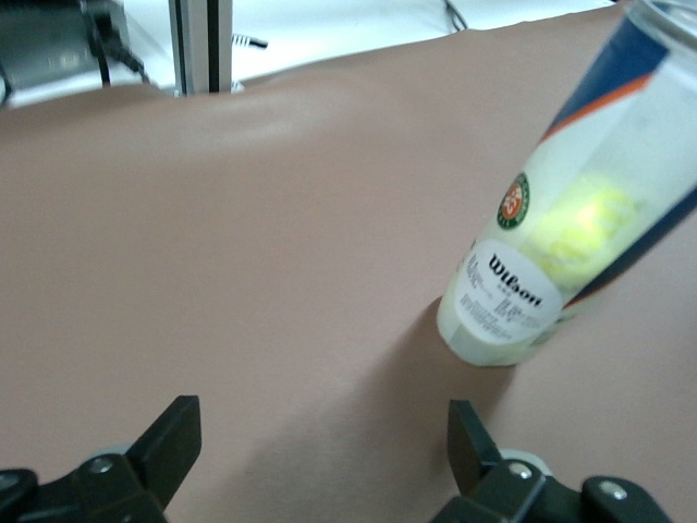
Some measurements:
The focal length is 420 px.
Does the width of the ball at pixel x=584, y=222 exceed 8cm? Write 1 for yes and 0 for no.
0

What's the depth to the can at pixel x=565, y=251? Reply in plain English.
In this image, the depth of the can at pixel x=565, y=251 is roughly 0.200m.

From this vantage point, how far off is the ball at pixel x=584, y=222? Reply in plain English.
The distance from the camera to the ball at pixel x=584, y=222 is 0.188m.

